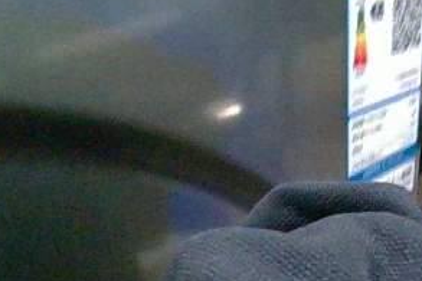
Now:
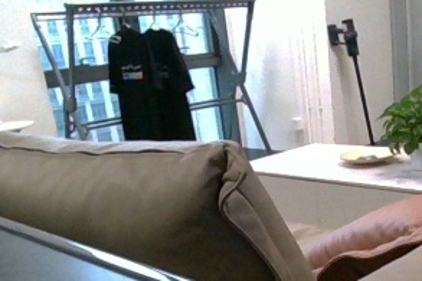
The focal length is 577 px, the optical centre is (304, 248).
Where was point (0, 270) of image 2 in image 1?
out of view
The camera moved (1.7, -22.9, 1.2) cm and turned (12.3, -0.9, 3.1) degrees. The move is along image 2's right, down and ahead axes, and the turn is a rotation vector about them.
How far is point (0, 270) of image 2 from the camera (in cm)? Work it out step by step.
In image 1: out of view, so can't triangulate
Depth ≈ 45.8 cm
